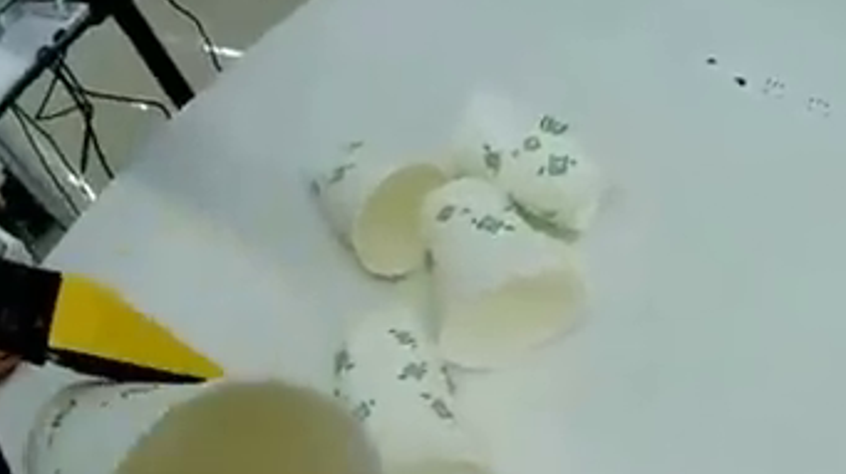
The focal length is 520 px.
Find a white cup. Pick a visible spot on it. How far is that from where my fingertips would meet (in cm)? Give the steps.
Where the fingertips would meet: pixel (428, 452), depth ≈ 12.8 cm
White cup: pixel (512, 291), depth ≈ 24.0 cm
Forward = object depth − fingertip depth = 24.0 − 12.8 = 11.2 cm
Right of the fingertips ≈ 4.9 cm
Down from the fingertips ≈ -3.1 cm
Straight-line distance = √(forward² + right² + down²) = √(11.2² + 4.9² + (-3.1)²) = 12.6 cm
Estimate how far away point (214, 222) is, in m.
0.41
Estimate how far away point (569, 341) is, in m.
0.27
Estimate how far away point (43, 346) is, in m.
0.11
